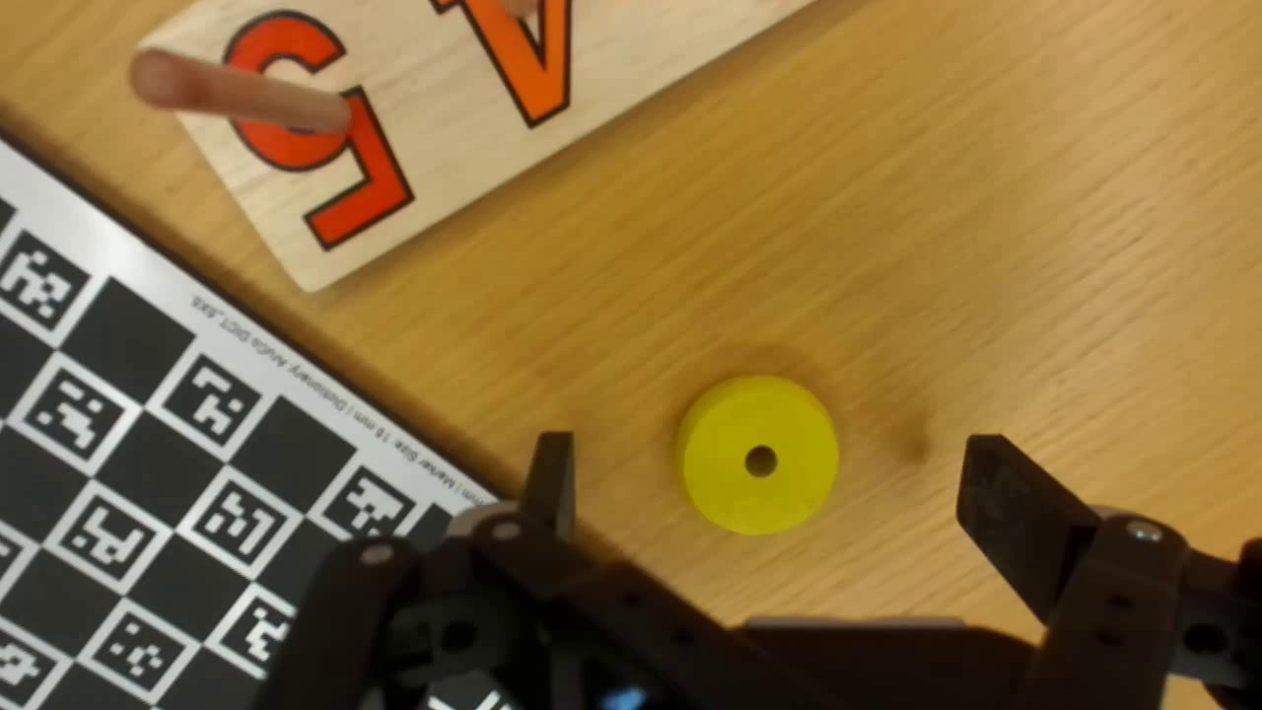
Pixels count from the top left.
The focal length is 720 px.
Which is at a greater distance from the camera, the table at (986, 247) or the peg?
the table
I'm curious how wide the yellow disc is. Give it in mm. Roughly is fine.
~36 mm
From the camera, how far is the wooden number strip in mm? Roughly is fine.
~136 mm
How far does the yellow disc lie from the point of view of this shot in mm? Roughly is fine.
~164 mm
